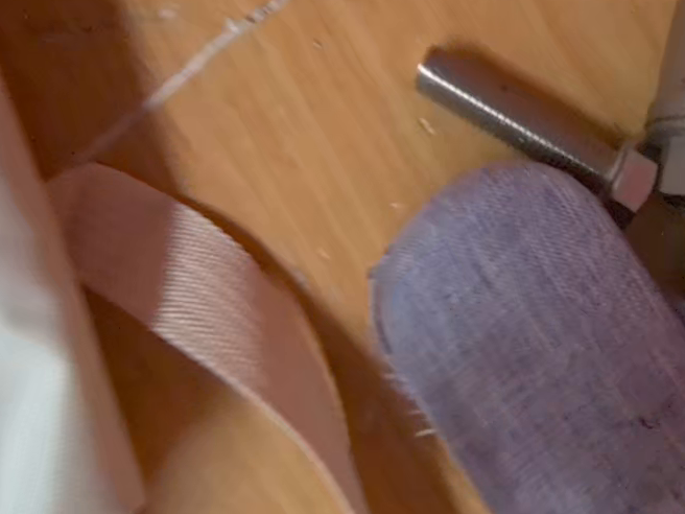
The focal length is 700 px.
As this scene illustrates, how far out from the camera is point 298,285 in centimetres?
18.6

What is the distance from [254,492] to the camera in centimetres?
18.9

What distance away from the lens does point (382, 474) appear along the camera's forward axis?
18.9cm

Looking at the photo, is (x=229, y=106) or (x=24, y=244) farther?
(x=229, y=106)

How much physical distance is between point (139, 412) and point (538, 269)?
104 millimetres

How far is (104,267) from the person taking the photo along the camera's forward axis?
17.7 centimetres

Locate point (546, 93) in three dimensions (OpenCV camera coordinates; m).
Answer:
(0.056, -0.042, 0.183)

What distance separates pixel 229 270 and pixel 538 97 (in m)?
0.091

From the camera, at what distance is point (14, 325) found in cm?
15.6

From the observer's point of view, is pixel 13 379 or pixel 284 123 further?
pixel 284 123

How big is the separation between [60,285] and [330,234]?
2.42 inches

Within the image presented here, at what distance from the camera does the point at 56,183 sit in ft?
0.586

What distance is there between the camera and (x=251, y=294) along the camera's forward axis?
0.590 feet

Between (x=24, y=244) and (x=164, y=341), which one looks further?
(x=164, y=341)

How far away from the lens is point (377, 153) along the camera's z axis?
0.603 ft

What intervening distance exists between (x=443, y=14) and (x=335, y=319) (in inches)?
3.17

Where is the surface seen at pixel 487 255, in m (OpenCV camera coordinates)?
(0.032, -0.001, 0.153)

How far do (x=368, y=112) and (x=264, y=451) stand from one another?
0.085 metres

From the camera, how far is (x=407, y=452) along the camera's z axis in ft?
0.620

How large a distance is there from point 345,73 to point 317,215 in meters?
0.035

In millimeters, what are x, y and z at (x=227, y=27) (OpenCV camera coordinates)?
(-28, -56, 182)
